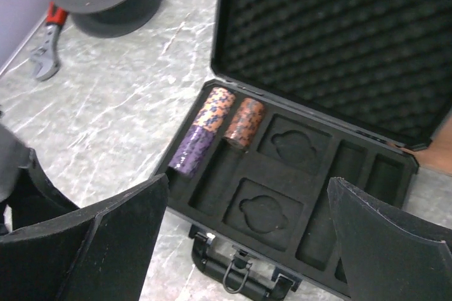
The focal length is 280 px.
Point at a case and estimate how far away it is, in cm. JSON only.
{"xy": [354, 70], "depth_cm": 36.7}
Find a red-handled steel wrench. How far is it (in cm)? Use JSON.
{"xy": [44, 56], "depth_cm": 52.3}
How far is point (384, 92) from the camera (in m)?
0.369
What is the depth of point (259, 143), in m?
0.396
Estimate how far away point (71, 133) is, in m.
0.480
